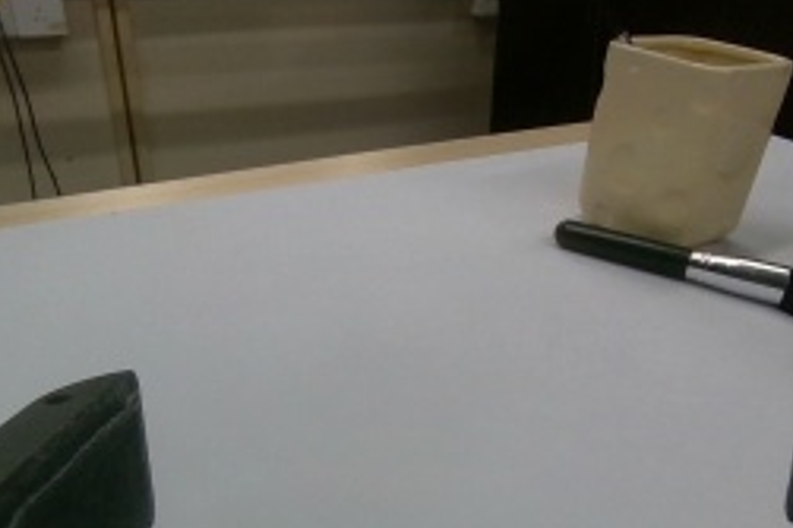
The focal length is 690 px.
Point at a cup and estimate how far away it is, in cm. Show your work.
Pixel: (693, 90)
Endpoints: (596, 119), (759, 156)
Apparent size = sqrt((759 - 596)^2 + (156 - 119)^2) = 167 px
True size: about 9.4 cm
Depth = focal length * true size / apparent size = 690 * 9.4 / 167 = 38.8 cm
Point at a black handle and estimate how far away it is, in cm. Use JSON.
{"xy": [636, 251], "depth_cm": 38.9}
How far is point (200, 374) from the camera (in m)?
0.285
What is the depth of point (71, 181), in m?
1.404
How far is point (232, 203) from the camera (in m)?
0.437
